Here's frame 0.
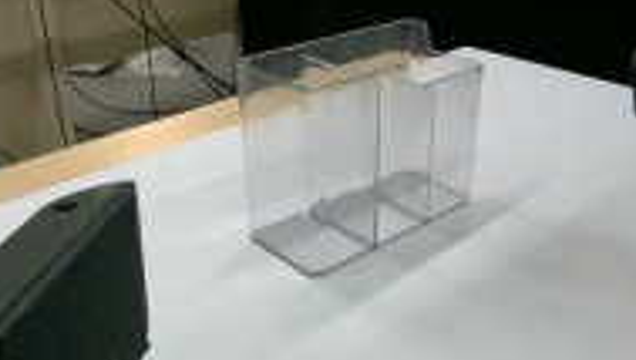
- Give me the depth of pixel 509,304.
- approximately 35.2 cm
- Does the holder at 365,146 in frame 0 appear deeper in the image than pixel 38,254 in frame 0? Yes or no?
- yes
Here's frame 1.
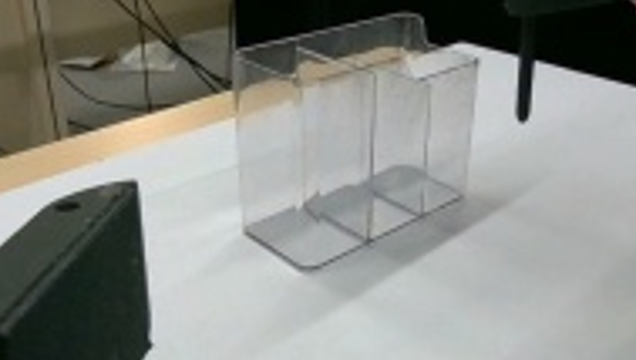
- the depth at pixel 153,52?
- approximately 197.3 cm
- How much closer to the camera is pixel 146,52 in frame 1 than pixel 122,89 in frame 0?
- 37.5 cm
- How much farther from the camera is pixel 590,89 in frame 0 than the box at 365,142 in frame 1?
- 25.6 cm
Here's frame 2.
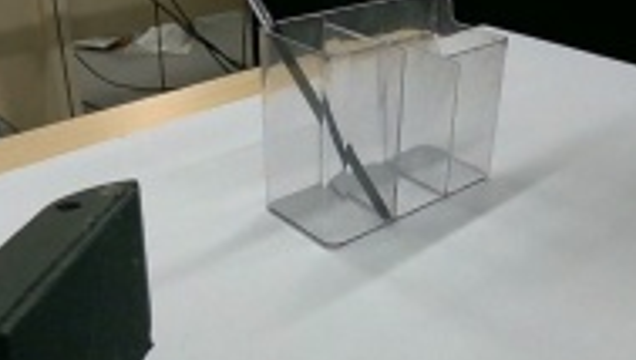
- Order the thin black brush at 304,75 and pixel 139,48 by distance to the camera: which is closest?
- the thin black brush at 304,75
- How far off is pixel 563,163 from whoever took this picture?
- approximately 45.4 cm
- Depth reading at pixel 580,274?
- approximately 35.1 cm
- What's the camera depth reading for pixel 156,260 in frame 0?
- approximately 39.3 cm
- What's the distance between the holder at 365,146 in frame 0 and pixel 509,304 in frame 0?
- approximately 10.5 cm
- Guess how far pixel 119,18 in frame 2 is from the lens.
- approximately 177.5 cm
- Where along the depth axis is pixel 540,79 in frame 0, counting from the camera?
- approximately 64.4 cm
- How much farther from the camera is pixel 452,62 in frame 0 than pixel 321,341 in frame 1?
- 9.2 cm
